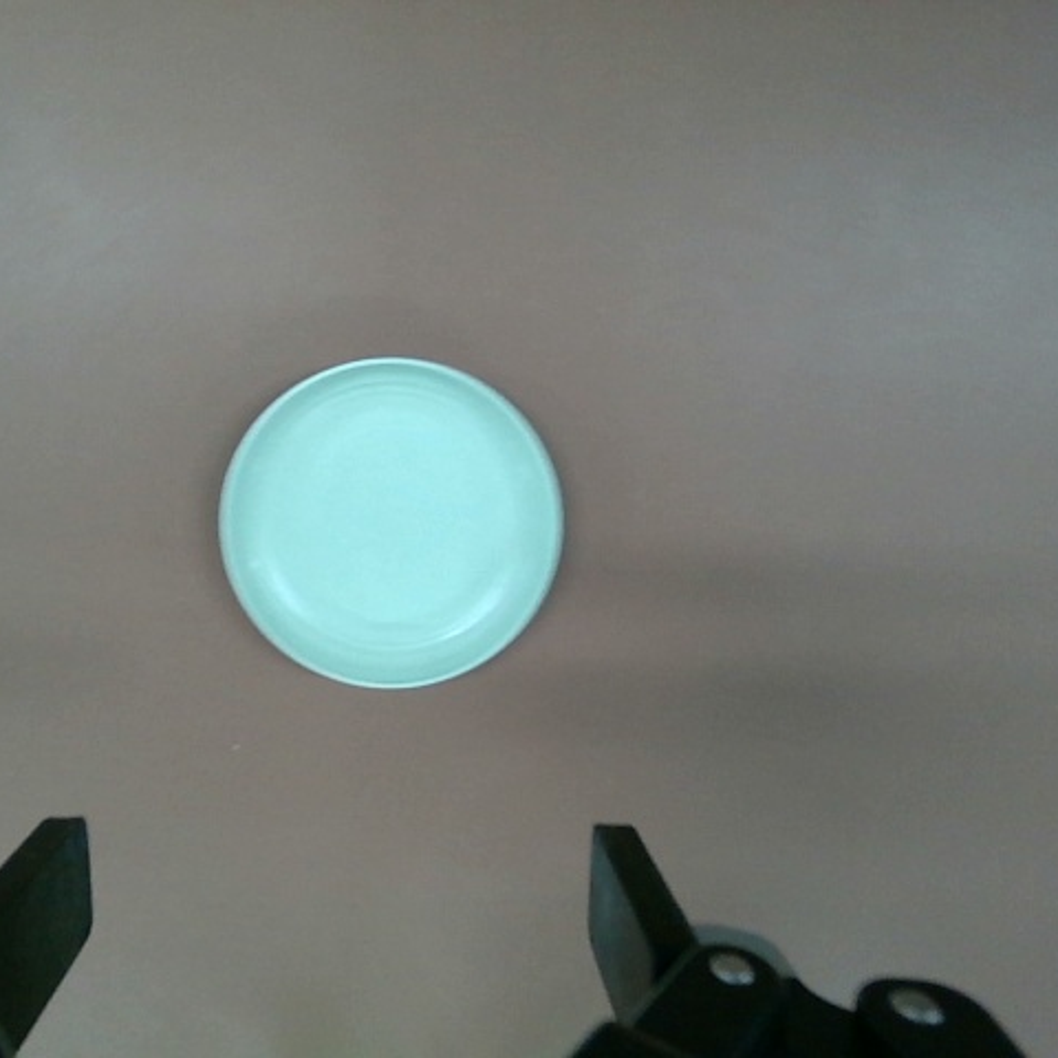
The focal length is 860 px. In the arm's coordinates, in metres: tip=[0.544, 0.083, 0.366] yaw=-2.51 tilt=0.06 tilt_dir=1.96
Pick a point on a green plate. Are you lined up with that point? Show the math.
Green plate: at (391, 512)
Where the gripper would land: (389, 526)
Gap right in the picture ≈ 0.001 m
Gap up in the picture ≈ 0.009 m
Picture right, in the arm's axes = (cos(yaw), sin(yaw)) = (cos(-2.51), sin(-2.51)) = (-0.807, -0.590)
Picture up, in the arm's axes = (-sin(yaw), cos(yaw)) = (0.590, -0.807)
Move = gap right * picture right + gap up * picture up = 0.001 * (-0.807, -0.590) + 0.009 * (0.590, -0.807) = (0.005, -0.008) m
Goal = tip + move = (0.544, 0.083) + (0.005, -0.008) = (0.549, 0.075) m
Distance to move = sqrt(0.005^2 + (-0.008)^2) = 0.009 m
Lined up (within 0.02 m)? 0.009 < 0.02, so yes
